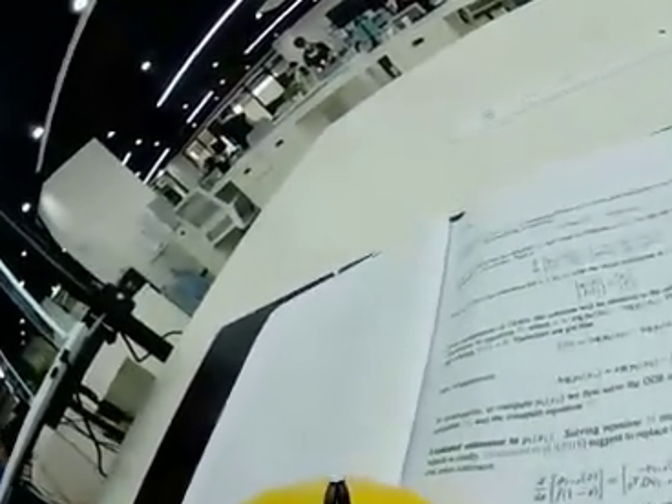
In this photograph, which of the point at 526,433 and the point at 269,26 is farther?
the point at 269,26

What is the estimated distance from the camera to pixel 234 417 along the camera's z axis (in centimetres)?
24.6

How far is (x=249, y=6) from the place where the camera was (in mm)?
4938

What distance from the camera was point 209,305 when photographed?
0.538m

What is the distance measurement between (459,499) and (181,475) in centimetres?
23.4

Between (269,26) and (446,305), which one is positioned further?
(269,26)

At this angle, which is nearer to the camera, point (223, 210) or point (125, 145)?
point (223, 210)

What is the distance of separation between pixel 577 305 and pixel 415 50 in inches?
86.02

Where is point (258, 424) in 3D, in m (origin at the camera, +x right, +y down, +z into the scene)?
(-0.048, 0.105, 0.217)

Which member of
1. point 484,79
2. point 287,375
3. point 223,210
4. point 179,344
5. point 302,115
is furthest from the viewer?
point 223,210

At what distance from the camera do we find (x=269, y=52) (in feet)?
17.324

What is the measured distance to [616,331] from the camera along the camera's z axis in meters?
0.100

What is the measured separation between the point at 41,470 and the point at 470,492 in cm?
182.5

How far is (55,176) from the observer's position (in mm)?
3715

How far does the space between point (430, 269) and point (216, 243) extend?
329.9 cm

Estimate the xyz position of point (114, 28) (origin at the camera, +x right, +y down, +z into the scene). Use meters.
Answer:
(-2.228, -2.445, 3.038)

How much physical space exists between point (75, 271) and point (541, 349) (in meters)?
0.611

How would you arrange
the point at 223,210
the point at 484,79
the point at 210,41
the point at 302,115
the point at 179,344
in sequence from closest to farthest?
the point at 484,79 → the point at 179,344 → the point at 302,115 → the point at 223,210 → the point at 210,41

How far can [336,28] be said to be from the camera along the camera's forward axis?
494.7 cm

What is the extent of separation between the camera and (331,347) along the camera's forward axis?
222 mm

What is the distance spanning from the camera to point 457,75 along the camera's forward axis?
51.6cm

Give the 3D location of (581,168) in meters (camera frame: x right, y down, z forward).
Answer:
(0.126, -0.048, 0.169)

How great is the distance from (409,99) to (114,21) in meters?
3.959
